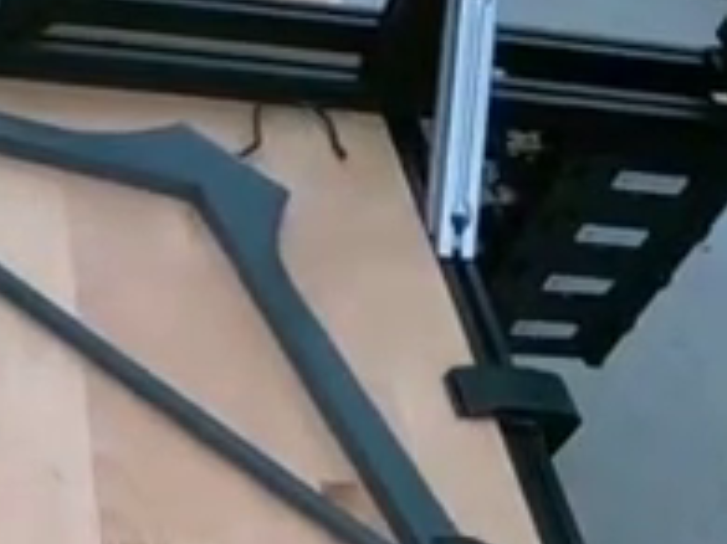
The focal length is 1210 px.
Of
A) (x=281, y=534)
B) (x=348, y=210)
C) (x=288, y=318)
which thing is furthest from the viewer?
(x=348, y=210)

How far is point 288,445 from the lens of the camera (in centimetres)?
50.6

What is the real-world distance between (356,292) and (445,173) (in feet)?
0.29

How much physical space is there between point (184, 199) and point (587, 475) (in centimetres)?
128.7

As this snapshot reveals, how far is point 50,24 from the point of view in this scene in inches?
24.29

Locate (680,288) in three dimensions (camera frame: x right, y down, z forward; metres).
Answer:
(0.497, 0.033, 2.151)

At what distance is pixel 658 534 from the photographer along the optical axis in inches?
68.69

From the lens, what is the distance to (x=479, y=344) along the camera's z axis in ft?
1.94

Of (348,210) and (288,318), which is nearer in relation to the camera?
(288,318)

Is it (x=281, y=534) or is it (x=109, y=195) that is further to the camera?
(x=109, y=195)

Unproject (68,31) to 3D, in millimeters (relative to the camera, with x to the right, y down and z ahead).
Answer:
(-154, -127, 629)

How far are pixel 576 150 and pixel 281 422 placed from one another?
0.31 m

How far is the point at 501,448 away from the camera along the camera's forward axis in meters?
0.55

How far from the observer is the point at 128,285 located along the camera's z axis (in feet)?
1.77

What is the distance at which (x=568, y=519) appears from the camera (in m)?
0.53

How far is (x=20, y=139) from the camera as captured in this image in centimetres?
57.3

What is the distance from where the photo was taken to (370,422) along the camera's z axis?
517 millimetres

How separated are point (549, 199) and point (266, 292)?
0.26m

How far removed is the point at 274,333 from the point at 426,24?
20.6 centimetres

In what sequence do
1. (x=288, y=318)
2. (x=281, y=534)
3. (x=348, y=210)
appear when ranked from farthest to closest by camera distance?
(x=348, y=210) > (x=288, y=318) > (x=281, y=534)

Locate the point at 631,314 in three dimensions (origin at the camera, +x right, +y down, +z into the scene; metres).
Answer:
(0.168, 0.030, 0.851)

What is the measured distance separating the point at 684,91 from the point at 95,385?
1.428ft
